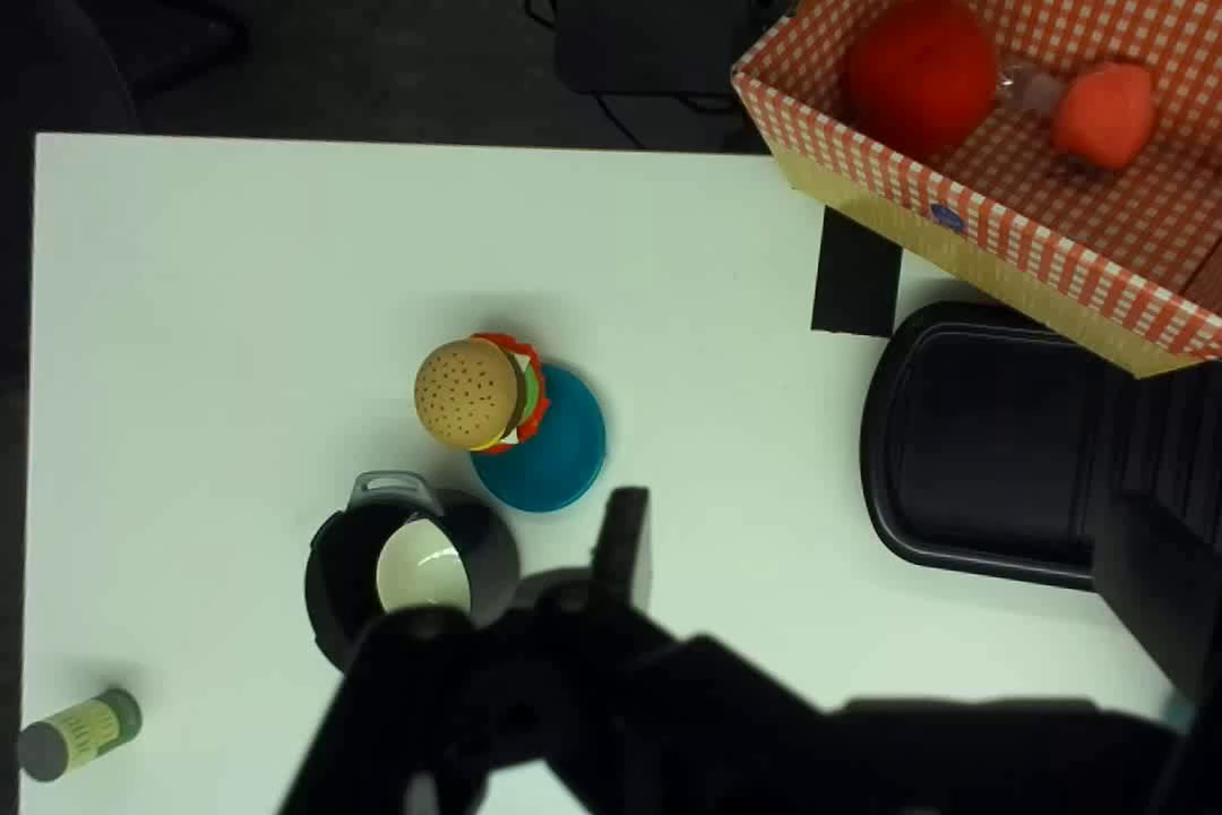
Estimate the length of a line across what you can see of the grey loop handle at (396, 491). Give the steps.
Real size: about 5.3 cm
Edge pixels: (354, 487), (436, 495)
Size in the image = sqrt((436 - 354)^2 + (495 - 487)^2) = 82 px
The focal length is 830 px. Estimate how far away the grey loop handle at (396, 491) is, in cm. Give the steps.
Depth = focal length * real size / size in the image = 830 * 5.3 / 82 = 53.6 cm
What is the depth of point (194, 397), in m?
0.640
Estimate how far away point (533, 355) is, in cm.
55.4
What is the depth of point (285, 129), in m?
1.558
